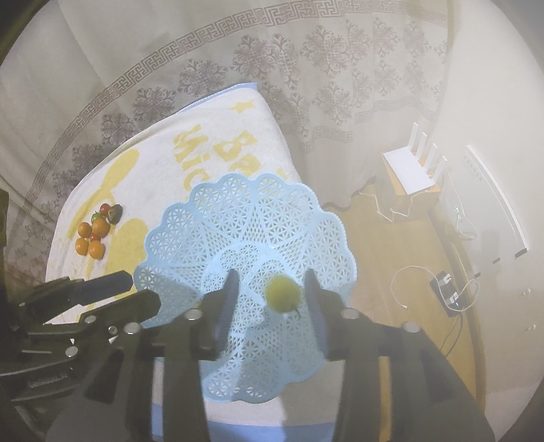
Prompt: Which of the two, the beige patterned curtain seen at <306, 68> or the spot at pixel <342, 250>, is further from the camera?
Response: The beige patterned curtain seen at <306, 68>

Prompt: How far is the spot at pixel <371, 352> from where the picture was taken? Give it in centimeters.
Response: Approximately 5.3 centimeters

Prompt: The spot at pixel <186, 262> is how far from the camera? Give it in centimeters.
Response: Approximately 22.7 centimeters

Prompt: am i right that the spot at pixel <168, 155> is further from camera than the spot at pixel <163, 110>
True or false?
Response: False

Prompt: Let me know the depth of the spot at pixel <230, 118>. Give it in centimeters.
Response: Approximately 35.1 centimeters

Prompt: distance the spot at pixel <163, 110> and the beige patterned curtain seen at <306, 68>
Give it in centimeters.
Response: Approximately 41.4 centimeters

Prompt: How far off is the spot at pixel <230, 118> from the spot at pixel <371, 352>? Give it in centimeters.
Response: Approximately 39.4 centimeters

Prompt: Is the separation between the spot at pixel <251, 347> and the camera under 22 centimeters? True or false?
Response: True

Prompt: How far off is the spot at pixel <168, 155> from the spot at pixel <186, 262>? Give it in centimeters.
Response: Approximately 24.3 centimeters

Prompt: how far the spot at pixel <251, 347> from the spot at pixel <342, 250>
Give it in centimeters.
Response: Approximately 12.6 centimeters

